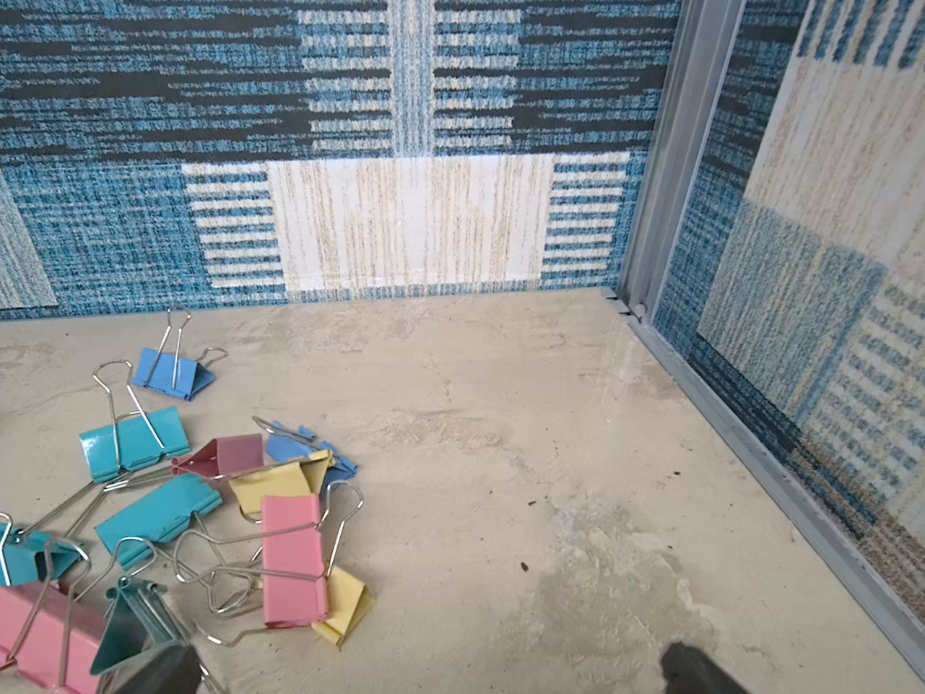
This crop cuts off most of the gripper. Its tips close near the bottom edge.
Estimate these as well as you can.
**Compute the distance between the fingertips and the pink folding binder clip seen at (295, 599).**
Roughly 12.2 cm.

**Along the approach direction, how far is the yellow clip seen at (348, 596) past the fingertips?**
Roughly 9.1 cm.

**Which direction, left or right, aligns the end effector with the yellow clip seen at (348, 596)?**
Left.

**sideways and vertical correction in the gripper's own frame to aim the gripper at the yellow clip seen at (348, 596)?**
Left 3.6 cm, then down 7.7 cm.

